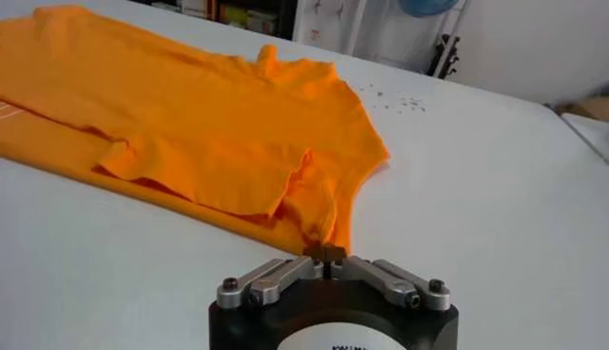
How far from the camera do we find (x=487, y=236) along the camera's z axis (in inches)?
11.47

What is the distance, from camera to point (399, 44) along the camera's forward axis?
1746 mm

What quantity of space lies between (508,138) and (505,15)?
1535mm

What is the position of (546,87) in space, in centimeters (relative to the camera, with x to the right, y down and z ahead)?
(134.1, -51.4, 175.7)

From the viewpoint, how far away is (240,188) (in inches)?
10.89

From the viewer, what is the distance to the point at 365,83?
522 millimetres

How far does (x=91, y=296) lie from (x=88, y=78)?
298 millimetres

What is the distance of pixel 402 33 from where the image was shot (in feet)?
5.62

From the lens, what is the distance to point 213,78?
0.43 m

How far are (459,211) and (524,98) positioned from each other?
1926 millimetres

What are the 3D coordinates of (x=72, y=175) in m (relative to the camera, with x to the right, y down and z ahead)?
(-0.193, -0.002, 0.257)

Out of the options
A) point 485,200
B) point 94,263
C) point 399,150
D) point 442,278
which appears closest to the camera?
point 94,263

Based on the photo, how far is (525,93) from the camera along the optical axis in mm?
1795

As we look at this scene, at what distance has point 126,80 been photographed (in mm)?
385

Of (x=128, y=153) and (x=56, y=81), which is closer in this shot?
(x=128, y=153)

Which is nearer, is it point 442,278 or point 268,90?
point 442,278

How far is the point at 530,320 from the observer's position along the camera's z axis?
229mm

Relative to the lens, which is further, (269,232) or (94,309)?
(269,232)

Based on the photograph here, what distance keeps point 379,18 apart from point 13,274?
1.84m

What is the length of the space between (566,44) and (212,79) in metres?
1.98

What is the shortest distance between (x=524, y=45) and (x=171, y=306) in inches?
81.26

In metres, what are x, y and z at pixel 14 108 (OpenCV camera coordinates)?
(-0.289, -0.068, 0.308)

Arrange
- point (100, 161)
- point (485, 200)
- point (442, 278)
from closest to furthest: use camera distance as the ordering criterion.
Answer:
point (442, 278) < point (100, 161) < point (485, 200)
